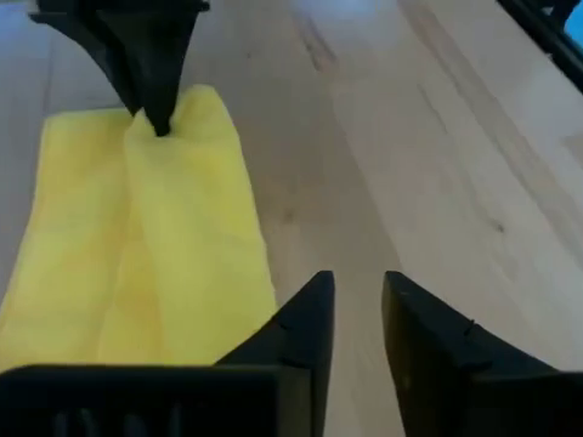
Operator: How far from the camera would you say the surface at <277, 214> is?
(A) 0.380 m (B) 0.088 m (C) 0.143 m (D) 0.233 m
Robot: (D)
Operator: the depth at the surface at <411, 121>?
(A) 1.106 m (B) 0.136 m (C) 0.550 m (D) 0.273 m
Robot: (D)
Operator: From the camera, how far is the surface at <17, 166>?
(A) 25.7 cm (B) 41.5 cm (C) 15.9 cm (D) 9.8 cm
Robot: (A)
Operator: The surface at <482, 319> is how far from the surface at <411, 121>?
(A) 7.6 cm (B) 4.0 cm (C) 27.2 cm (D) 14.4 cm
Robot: (D)
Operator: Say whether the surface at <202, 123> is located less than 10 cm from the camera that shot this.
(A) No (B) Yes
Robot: (A)
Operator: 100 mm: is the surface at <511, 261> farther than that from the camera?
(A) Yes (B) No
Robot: (A)
